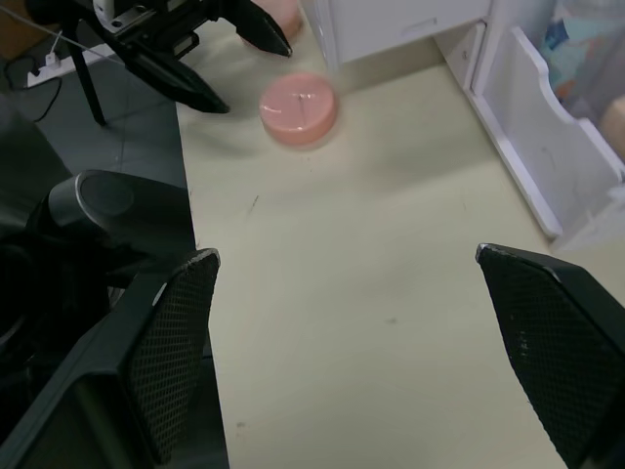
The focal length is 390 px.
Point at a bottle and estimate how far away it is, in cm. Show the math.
Position in the image: (584, 26)
Edge pixels: (552, 21), (600, 56)
Size in the image = √((600 - 552)² + (56 - 21)²) = 59 px
Actual size ≈ 2.8 cm
Depth = focal length · actual size / size in the image = 390 · 2.8 / 59 = 18.5 cm
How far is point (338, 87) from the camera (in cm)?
28.6
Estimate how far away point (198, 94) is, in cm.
24.7
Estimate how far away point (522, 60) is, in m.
0.197
